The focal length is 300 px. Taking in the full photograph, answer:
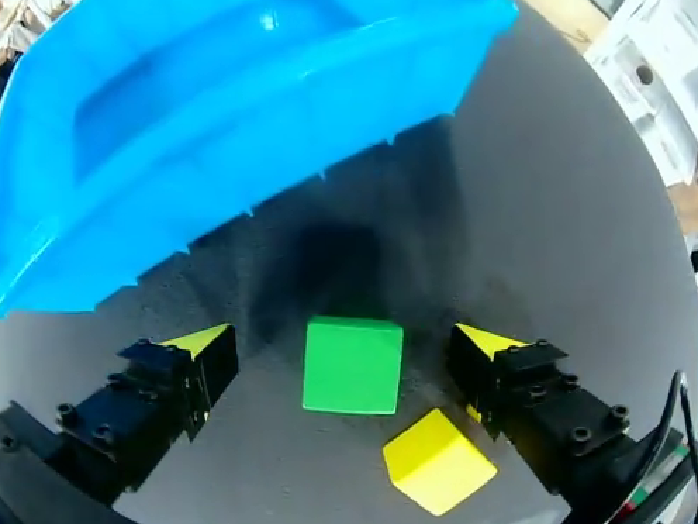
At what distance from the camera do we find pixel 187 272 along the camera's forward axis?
0.116 metres

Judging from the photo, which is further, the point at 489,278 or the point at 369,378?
the point at 489,278

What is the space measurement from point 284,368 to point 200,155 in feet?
0.273

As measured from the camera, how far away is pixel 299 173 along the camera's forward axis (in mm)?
114

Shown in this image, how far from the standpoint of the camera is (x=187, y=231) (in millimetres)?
107

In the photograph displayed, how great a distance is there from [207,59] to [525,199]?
190mm

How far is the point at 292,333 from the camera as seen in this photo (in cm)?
11.3

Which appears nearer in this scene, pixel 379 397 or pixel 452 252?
pixel 379 397

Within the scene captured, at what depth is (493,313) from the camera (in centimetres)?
11.3

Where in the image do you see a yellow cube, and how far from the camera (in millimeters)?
(439, 462), 78 millimeters

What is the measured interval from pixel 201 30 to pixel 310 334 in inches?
7.82

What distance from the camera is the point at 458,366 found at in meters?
0.100

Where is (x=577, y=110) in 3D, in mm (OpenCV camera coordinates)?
(142, -88, 125)

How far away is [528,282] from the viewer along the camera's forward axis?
114 mm

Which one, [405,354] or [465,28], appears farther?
[405,354]

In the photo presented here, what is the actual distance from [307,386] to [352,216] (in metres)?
0.067

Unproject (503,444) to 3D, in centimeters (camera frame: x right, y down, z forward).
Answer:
(6.8, 8.6, 10.4)

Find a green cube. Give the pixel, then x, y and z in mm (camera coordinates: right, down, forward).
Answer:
(352,364), at (1, 31, 86)

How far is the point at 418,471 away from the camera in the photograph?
0.078 m
